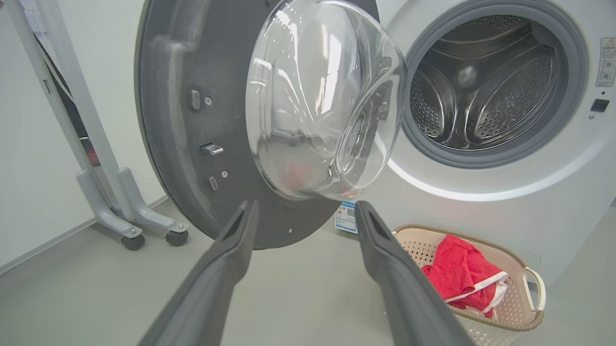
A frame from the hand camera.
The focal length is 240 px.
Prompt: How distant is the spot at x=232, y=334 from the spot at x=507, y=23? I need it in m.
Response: Approx. 0.779 metres.

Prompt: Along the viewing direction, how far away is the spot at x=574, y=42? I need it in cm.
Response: Approx. 39.3 centimetres.

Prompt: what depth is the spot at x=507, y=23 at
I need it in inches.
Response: Approx. 17.0 inches.

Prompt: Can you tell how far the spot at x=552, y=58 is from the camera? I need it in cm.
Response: Approx. 41.6 centimetres.

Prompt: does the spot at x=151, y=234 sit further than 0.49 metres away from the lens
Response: Yes.

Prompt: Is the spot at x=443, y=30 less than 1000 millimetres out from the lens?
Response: Yes.

